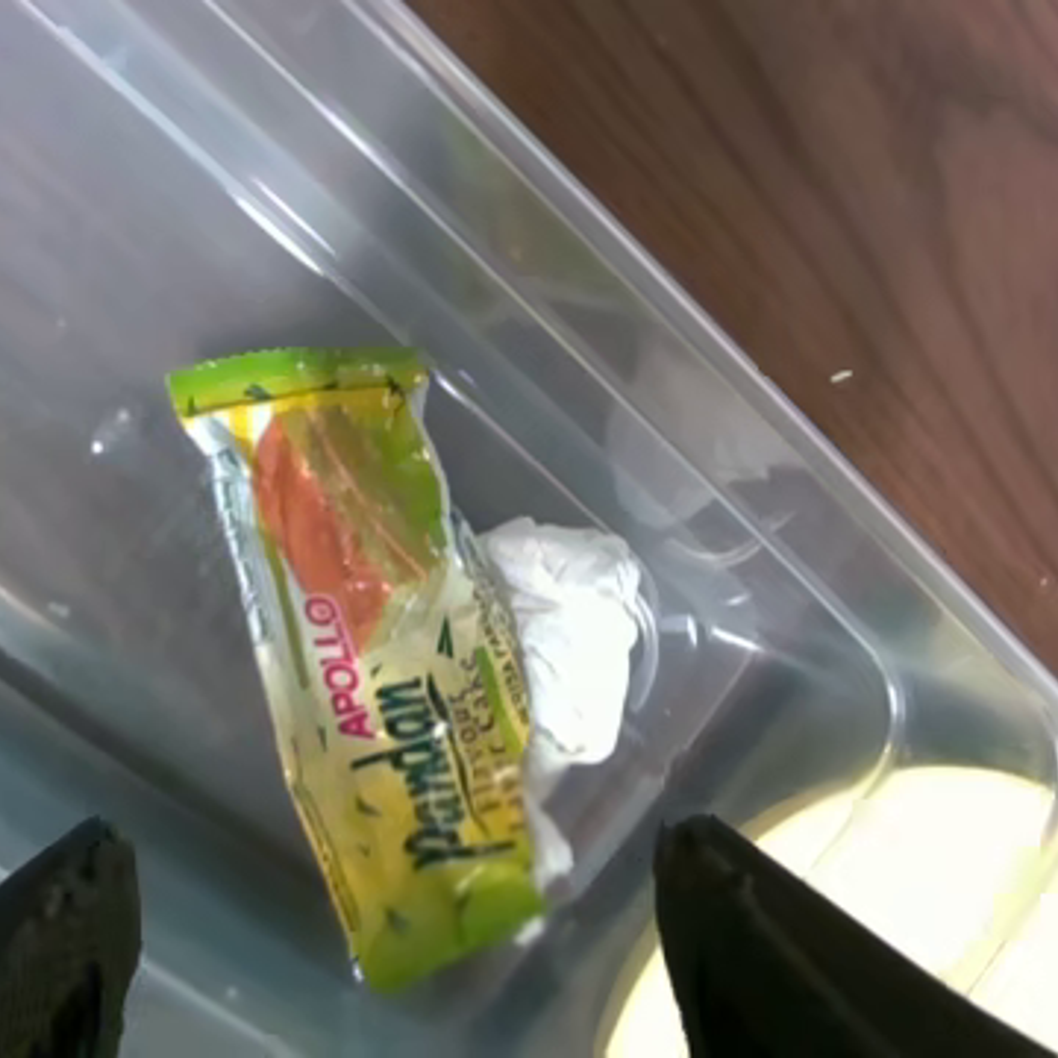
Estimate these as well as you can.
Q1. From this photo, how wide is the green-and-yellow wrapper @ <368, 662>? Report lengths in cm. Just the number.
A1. 5.3

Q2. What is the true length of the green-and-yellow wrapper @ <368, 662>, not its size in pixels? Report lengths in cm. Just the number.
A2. 13.5

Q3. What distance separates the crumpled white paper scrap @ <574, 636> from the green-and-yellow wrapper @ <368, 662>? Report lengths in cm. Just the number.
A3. 4.6

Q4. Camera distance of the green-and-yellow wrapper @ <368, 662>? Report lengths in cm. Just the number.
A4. 20.0

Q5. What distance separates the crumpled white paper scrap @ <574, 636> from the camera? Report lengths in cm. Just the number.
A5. 21.0

